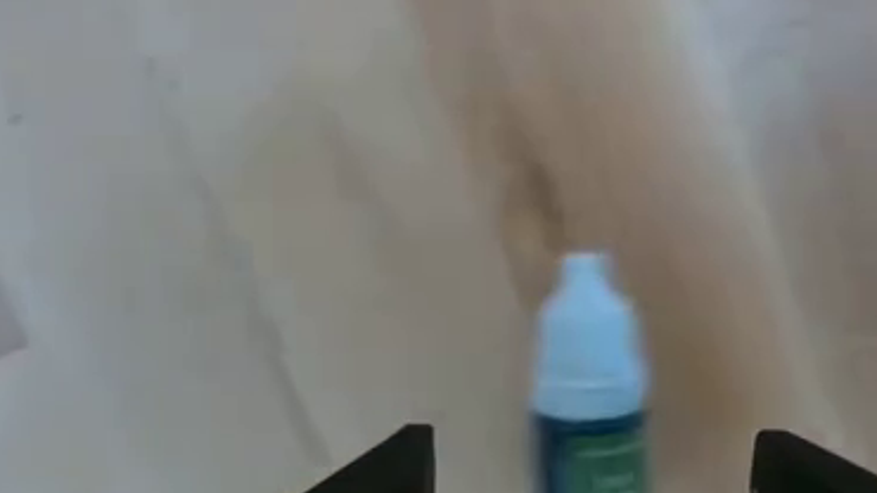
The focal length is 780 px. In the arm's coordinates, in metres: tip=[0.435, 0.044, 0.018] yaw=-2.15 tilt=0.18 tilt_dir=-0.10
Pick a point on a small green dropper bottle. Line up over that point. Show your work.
Small green dropper bottle: pixel (593, 449)
Where the gripper would land: (600, 454)
Offset right in the picture ≈ -0.001 m
Offset up in the picture ≈ 0.002 m
Picture right, in the arm's axes = (cos(yaw), sin(yaw)) = (cos(-2.15), sin(-2.15)) = (-0.547, -0.837)
Picture up, in the arm's axes = (-sin(yaw), cos(yaw)) = (0.837, -0.547)
Move = offset right × picture right + offset up × picture up = -0.001 × (-0.547, -0.837) + 0.002 × (0.837, -0.547) = (0.002, 0.000) m
New position = tip + move = (0.435, 0.044) + (0.002, 0.000) = (0.437, 0.044) m
Distance to move = √(0.002² + 0.000²) = 0.002 m
Lined up already (within 0.02 m)? 0.002 < 0.02, so yes
